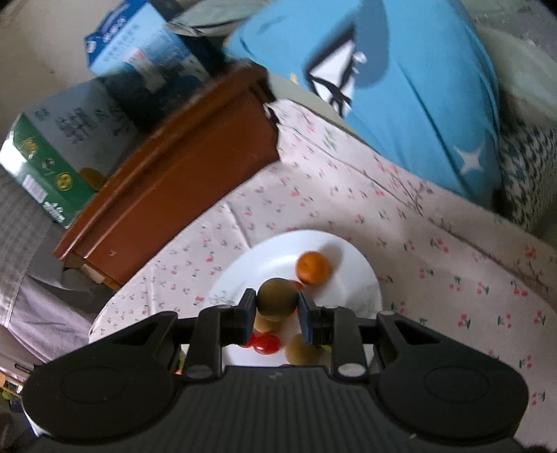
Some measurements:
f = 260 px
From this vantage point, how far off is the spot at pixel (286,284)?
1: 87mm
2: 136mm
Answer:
2: 136mm
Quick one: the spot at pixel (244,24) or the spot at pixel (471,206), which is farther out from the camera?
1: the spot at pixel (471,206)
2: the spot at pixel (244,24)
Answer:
2: the spot at pixel (244,24)
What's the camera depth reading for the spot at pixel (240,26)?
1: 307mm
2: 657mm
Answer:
1: 307mm
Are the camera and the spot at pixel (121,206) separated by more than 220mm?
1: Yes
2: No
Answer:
1: Yes
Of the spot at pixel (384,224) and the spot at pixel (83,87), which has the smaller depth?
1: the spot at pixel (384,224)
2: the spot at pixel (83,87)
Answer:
1: the spot at pixel (384,224)
